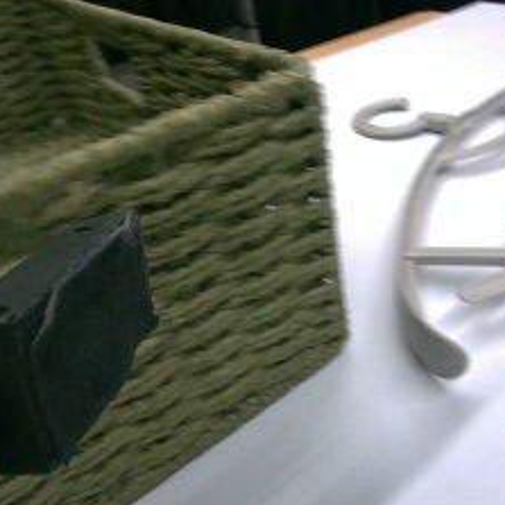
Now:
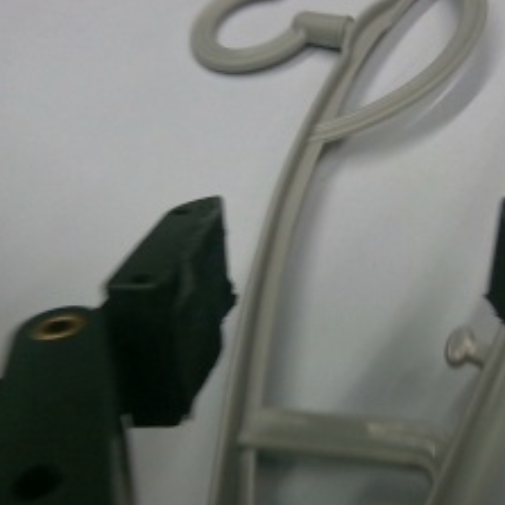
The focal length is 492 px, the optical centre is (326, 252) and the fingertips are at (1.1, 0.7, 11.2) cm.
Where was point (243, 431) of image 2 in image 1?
[407, 251]
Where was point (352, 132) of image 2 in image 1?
[454, 164]
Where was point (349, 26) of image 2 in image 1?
[451, 120]
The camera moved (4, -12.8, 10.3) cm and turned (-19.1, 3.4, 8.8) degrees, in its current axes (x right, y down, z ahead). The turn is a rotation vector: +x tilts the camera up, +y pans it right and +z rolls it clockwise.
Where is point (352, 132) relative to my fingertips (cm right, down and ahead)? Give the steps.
Same point in image 1: (454, 164)
Lens distortion: small
With the camera's turn undone = (454, 164) rotated by (19.1, -3.4, -8.8) degrees = (408, -40)
Shift in y = -40 - 132 = -172 px
Pixels from centre = -40 - 252 = -292 px
Depth = (focal length * move down - pixels from centre * move ahead) / shift = (492 * (-12.8) - (-292) * 10.3) / (-172) = (-6297.6 - (-3007.6)) / (-172) = -3290 / (-172) = 19.1 cm
Right of the camera = (x - centre x) * depth / focal length = (352 - 326) * 19.1 / 492 = 1.0 cm
Down from the camera = (y - centre y) * depth / focal length = (132 - 252) * 19.1 / 492 = -4.7 cm
Offset = (right, down, depth) - fingertips = (1.0, -4.7, 19.1) - (1.1, 0.7, 11.2) = (-0.1, -5.4, 7.9) cm
Is that point where the fingertips would close? no
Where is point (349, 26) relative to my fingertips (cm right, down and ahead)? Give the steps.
Same point in image 1: (451, 120)
Lens distortion: small
With the camera's turn undone = (451, 120) rotated by (19.1, -3.4, -8.8) degrees = (400, -97)
Shift in y = -97 - 26 = -123 px
Pixels from centre = -97 - 252 = -349 px
Depth = (focal length * move down - pixels from centre * move ahead) / shift = (492 * (-12.8) - (-349) * 10.3) / (-123) = (-6297.6 - (-3594.7)) / (-123) = -2702.9 / (-123) = 22.0 cm
Right of the camera = (x - centre x) * depth / focal length = (349 - 326) * 22.0 / 492 = 1.0 cm
Down from the camera = (y - centre y) * depth / focal length = (26 - 252) * 22.0 / 492 = -10.1 cm
Offset = (right, down, depth) - fingertips = (1.0, -10.1, 22.0) - (1.1, 0.7, 11.2) = (-0.1, -10.8, 10.8) cm
Is that point where the fingertips would close? no
